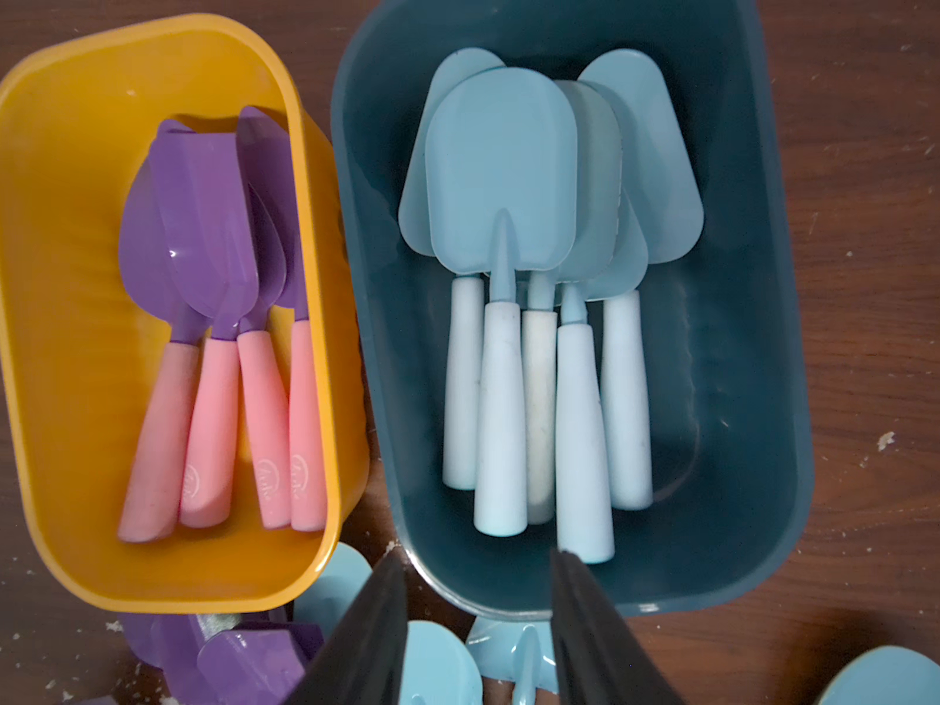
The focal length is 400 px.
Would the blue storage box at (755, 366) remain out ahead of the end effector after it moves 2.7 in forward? Yes.
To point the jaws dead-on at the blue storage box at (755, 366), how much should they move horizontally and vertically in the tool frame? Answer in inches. 5.2 right, 0.2 up
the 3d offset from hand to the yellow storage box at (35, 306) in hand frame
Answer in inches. 8.8 left, 0.6 up, 5.2 forward
